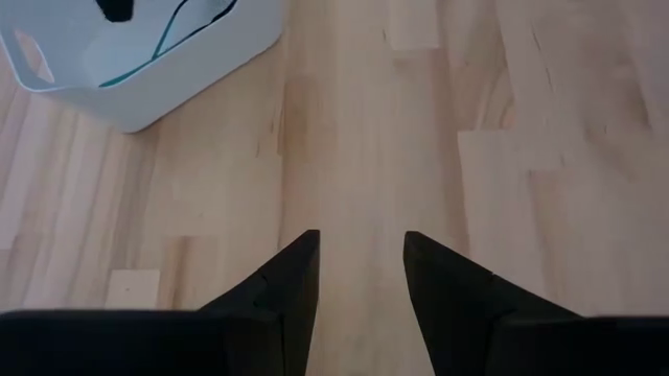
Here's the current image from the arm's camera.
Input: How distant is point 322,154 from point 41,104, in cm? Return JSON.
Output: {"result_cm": 28.0}
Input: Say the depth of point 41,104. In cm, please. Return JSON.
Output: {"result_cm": 31.9}
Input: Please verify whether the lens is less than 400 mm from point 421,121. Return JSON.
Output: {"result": true}
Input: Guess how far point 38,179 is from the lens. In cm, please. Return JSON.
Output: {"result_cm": 29.5}
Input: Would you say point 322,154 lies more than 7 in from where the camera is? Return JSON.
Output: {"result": true}
